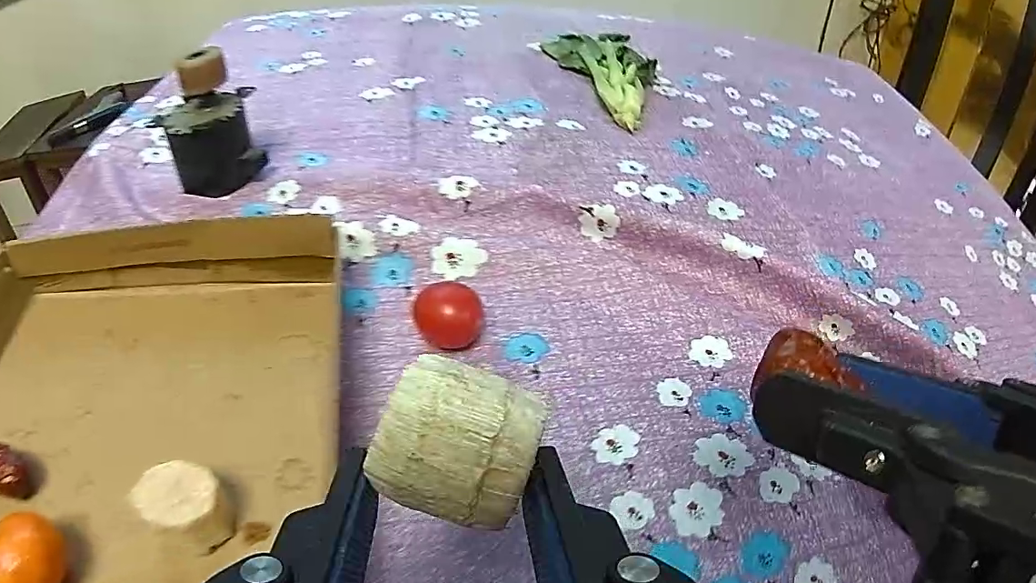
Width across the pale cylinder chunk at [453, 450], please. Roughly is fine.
around 3 cm

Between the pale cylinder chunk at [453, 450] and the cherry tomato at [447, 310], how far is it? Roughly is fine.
around 14 cm

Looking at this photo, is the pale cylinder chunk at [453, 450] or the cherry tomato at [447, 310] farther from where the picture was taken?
the cherry tomato

